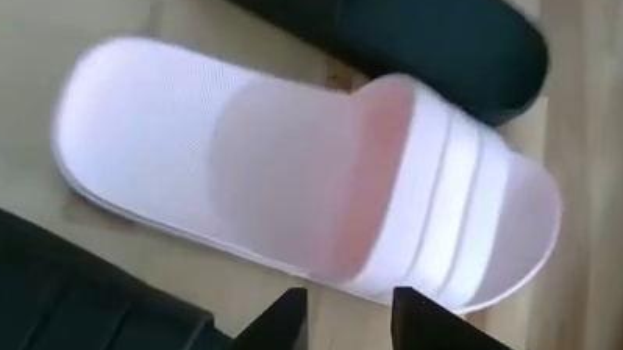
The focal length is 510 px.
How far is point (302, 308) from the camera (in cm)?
9.4
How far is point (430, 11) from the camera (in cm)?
25.7
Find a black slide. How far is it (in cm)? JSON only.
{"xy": [384, 2], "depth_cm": 24.7}
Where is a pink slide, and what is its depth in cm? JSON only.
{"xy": [359, 189], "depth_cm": 21.4}
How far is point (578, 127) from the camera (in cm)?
32.4
